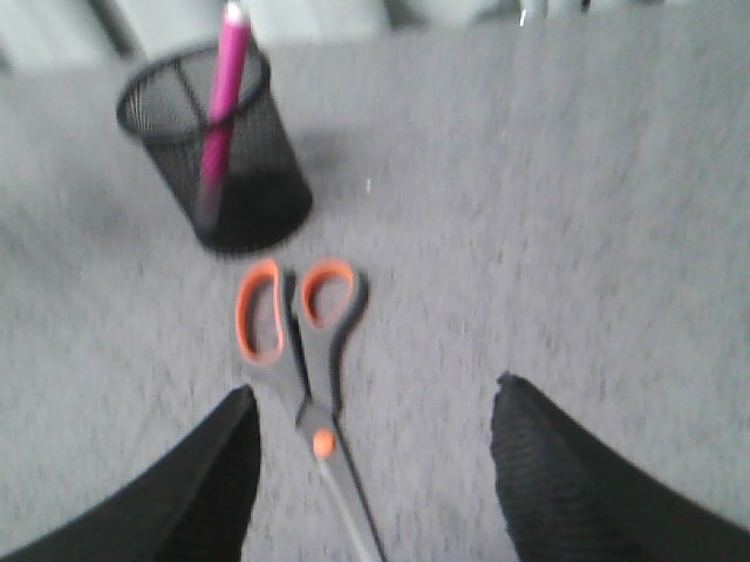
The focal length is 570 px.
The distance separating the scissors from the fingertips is 7.2 in.
